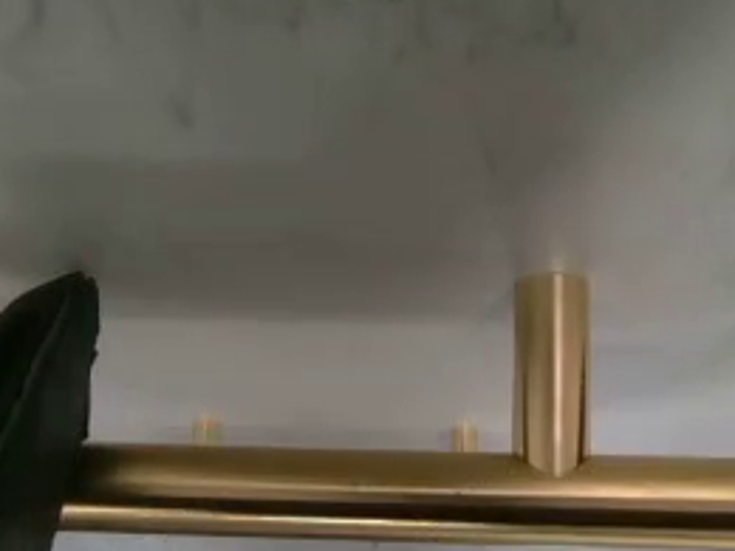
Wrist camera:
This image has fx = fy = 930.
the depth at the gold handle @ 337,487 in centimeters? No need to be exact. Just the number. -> 12
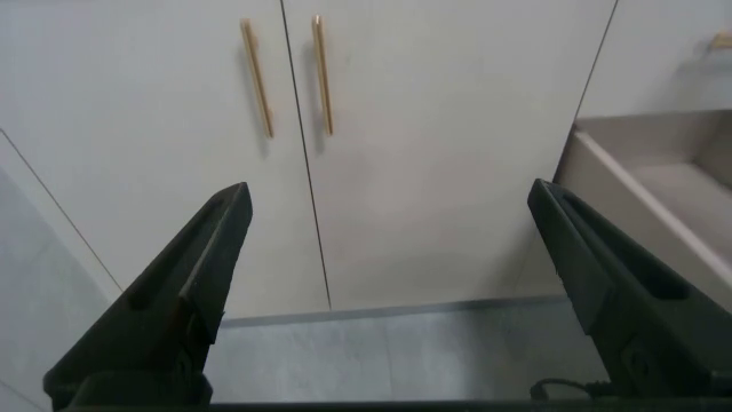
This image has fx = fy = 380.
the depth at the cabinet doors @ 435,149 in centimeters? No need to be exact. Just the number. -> 54
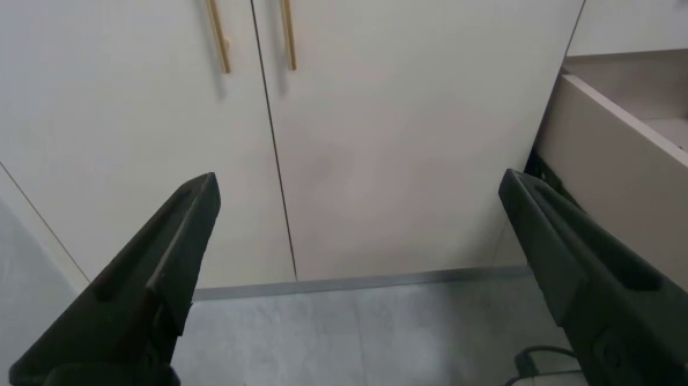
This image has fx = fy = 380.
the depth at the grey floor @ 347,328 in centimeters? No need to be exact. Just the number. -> 78
